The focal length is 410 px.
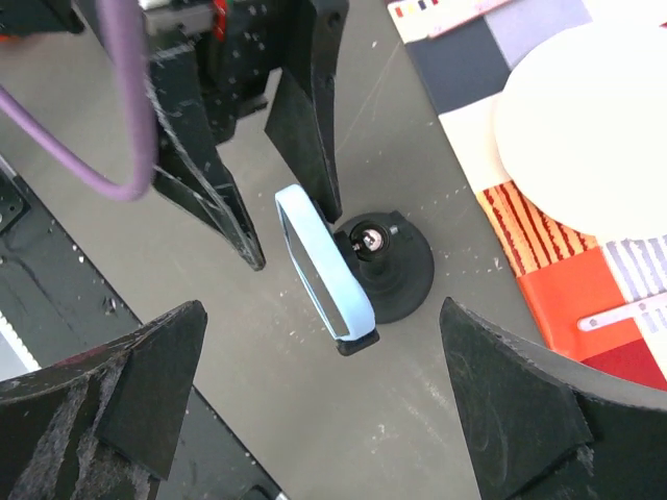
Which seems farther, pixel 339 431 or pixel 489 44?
pixel 489 44

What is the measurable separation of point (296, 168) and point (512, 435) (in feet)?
0.65

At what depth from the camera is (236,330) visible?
431 mm

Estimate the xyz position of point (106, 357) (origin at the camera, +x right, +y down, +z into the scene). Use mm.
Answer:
(-51, 24, 92)

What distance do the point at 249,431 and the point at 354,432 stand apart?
10.8cm

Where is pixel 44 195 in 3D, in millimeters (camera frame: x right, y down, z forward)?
(-347, -70, 485)

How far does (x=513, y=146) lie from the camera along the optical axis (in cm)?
38.1

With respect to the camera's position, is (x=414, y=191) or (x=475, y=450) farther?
(x=414, y=191)

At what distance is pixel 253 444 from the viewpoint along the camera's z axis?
1.355 feet

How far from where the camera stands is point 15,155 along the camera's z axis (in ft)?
1.64

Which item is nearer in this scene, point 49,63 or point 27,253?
point 27,253

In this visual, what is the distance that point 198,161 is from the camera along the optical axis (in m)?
0.18

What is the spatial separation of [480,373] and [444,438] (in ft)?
1.06

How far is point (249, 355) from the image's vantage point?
42.6 centimetres

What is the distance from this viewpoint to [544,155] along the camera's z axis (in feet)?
1.27

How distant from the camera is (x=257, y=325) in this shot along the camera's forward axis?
0.43m

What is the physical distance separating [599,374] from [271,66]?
0.20 metres

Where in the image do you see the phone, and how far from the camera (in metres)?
[321,261], 0.172 metres
